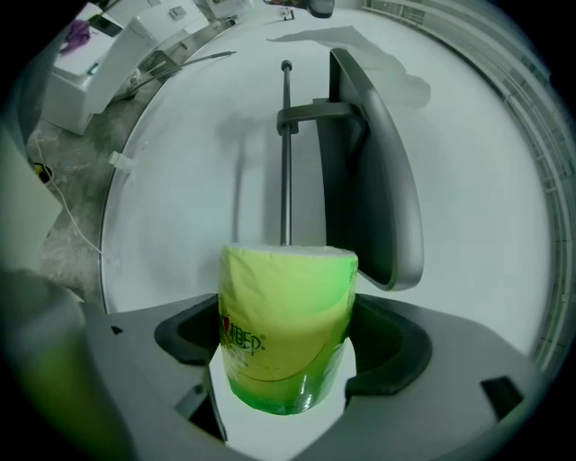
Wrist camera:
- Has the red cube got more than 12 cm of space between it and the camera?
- I can't spot any red cube.
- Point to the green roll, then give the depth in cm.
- (x=286, y=325), 6.2 cm
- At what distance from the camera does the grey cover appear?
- About 8.7 cm
